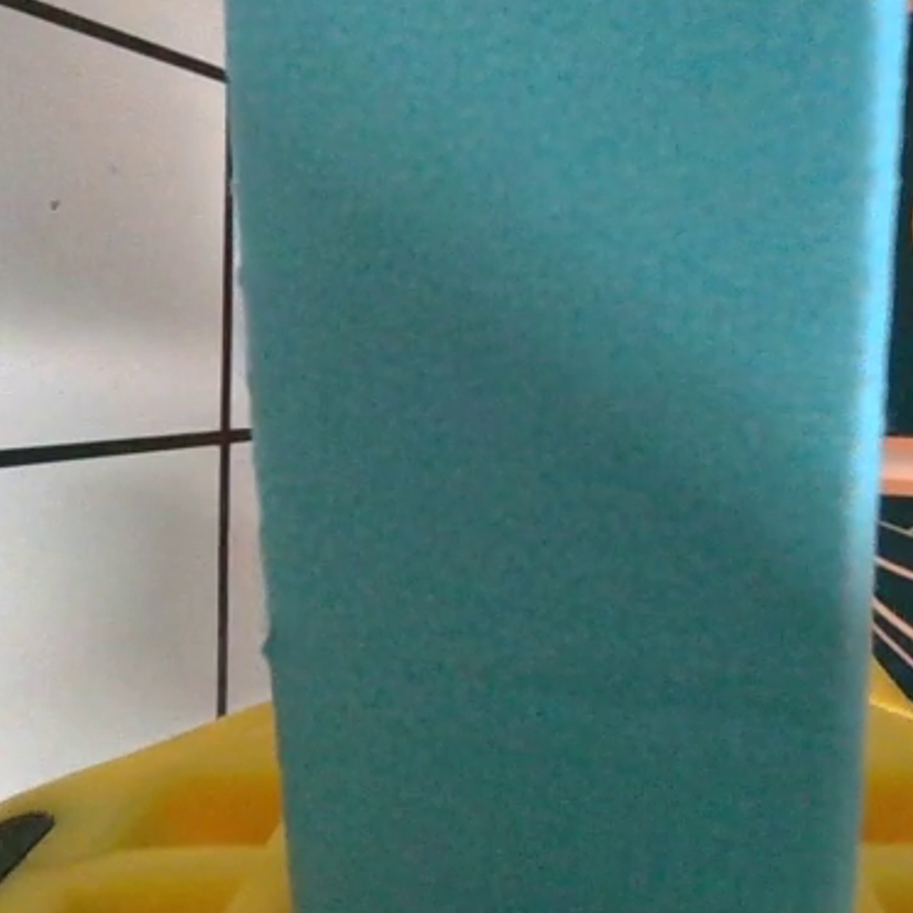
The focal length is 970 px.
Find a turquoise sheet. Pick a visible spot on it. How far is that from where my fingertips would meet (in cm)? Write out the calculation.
Where the fingertips would meet: pixel (546, 708), depth ≈ 9.4 cm
Turquoise sheet: pixel (561, 250), depth ≈ 5.2 cm
Forward = object depth - fingertip depth = 5.2 - 9.4 = -4.2 cm
Right of the fingertips ≈ 0.0 cm
Down from the fingertips ≈ -4.0 cm
Total distance = √(forward² + right² + down²) = √((-4.2)² + 0.0² + (-4.0)²) = 5.8 cm
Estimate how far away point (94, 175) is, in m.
0.23
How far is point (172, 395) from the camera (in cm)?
25.3
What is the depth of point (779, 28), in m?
0.05
